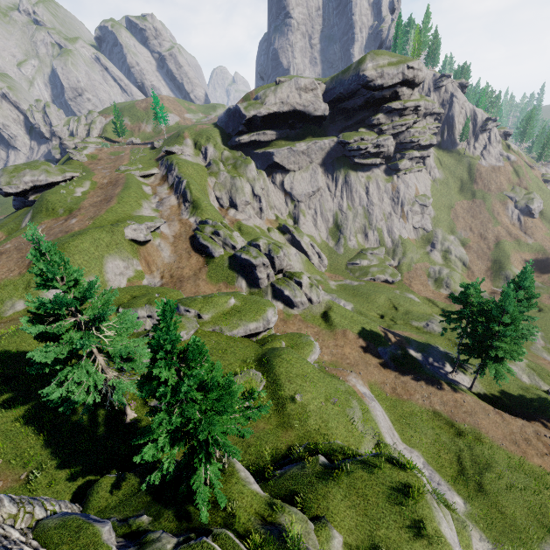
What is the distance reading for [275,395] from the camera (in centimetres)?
1885

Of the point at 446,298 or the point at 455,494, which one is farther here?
the point at 446,298

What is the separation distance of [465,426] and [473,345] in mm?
8096

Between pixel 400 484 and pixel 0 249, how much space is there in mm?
51761

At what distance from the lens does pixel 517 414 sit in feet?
99.5

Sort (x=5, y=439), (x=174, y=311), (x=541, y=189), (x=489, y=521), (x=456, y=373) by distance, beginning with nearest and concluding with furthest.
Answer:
(x=174, y=311) < (x=5, y=439) < (x=489, y=521) < (x=456, y=373) < (x=541, y=189)

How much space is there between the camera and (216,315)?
25.9 metres

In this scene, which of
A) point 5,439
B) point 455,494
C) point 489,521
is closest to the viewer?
point 5,439

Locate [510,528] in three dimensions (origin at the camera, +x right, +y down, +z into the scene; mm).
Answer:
(15637, 16865, 18662)

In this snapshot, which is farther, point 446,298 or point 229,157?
point 229,157

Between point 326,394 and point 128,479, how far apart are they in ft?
40.5

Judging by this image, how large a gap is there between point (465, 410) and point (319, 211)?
5055cm

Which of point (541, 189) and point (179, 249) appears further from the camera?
point (541, 189)

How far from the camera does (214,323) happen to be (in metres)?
25.3

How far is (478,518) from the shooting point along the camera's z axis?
18.9 metres

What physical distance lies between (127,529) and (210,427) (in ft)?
18.0

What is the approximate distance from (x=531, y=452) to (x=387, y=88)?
2651 inches

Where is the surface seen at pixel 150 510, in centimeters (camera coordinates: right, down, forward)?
(-498, 942, 1117)

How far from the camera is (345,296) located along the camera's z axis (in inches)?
2077

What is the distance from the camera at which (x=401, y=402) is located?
29.2 metres

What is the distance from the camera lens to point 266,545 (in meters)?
9.30

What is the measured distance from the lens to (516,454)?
2504 cm

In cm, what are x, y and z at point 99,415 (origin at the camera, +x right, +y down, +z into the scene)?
(-1146, 917, 1816)
